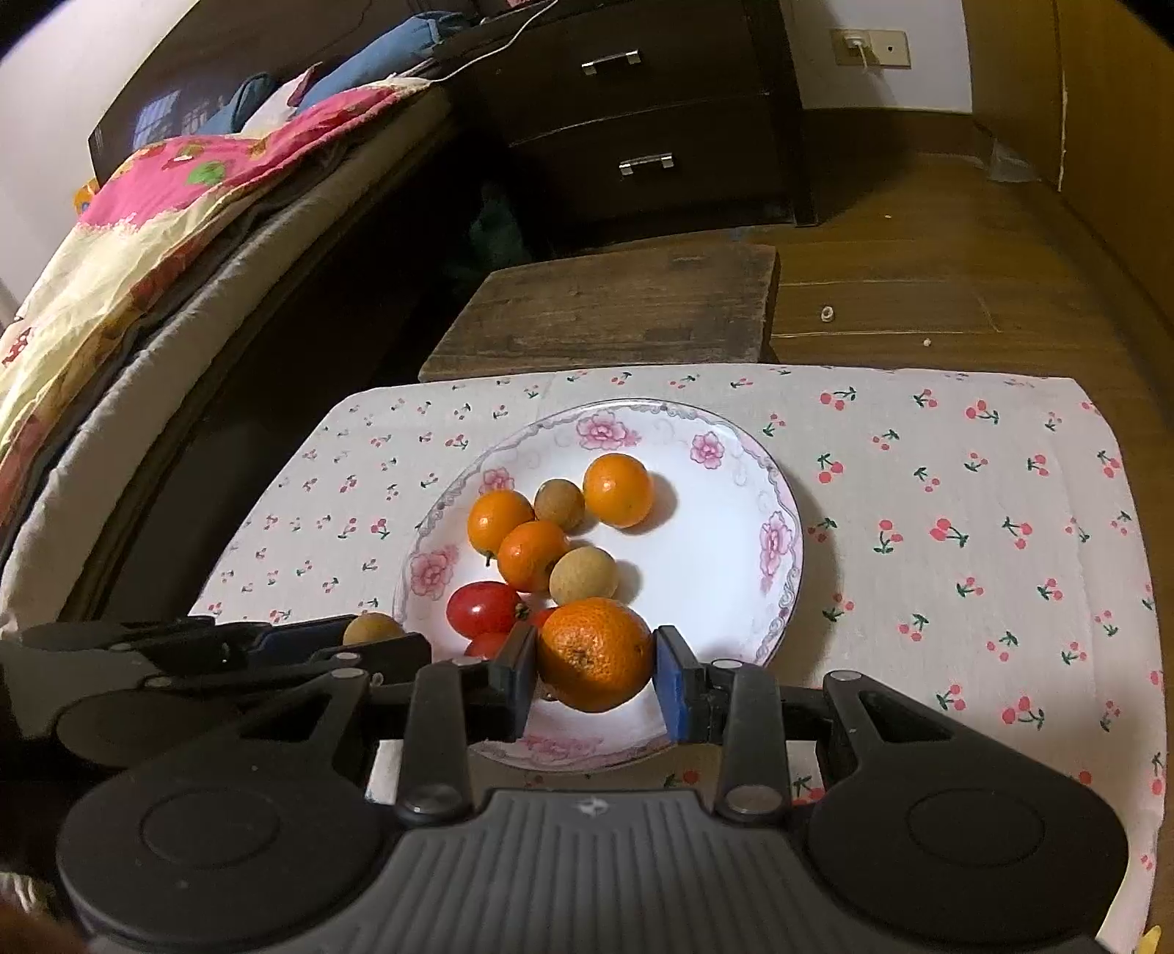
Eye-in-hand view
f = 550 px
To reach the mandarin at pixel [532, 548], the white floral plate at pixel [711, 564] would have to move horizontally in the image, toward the left.
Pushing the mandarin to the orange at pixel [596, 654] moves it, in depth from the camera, closer
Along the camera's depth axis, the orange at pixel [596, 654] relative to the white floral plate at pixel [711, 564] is closer.
